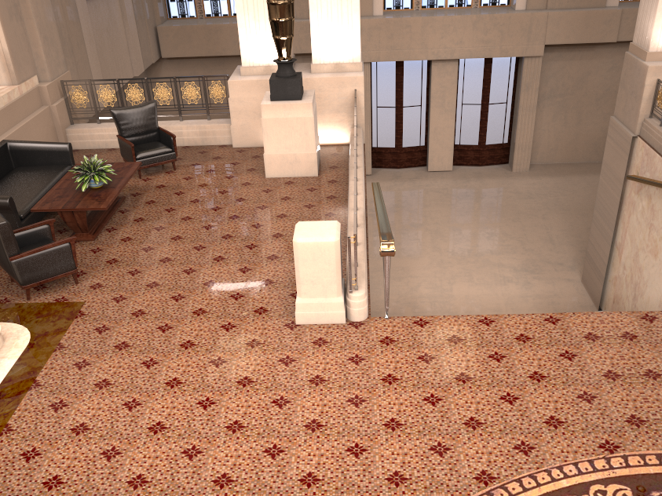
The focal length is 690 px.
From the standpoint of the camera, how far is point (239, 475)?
14.5 ft

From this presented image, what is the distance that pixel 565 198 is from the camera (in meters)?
16.1

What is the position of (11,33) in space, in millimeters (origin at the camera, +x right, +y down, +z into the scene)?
(-4330, -2876, 9880)

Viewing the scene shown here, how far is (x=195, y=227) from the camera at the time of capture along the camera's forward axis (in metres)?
8.06

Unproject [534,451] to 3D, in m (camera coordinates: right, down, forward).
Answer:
(1.37, 1.36, 4.50)

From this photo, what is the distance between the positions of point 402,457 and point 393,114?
1399 cm

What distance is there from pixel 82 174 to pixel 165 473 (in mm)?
4545

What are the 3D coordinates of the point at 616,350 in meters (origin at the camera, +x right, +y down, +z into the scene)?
(2.31, 0.82, 5.52)

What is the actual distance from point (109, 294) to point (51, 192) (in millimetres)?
1971

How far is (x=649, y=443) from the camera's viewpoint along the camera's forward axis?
453cm

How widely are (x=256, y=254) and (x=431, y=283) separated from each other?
6.03m

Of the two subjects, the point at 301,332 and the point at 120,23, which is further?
the point at 120,23

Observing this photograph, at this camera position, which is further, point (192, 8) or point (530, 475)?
point (192, 8)

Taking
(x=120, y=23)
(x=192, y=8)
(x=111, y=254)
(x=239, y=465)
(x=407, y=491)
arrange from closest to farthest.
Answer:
(x=407, y=491) → (x=239, y=465) → (x=111, y=254) → (x=120, y=23) → (x=192, y=8)

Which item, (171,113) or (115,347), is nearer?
(115,347)

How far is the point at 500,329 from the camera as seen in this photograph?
5.87 m

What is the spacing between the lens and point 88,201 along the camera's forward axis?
7.74 m

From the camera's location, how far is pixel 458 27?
16.3 m

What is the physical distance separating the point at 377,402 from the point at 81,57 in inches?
376

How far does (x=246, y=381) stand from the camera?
17.6ft

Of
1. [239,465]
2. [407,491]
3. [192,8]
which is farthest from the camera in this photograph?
[192,8]

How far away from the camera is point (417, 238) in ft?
47.7

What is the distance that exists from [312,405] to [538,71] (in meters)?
13.7
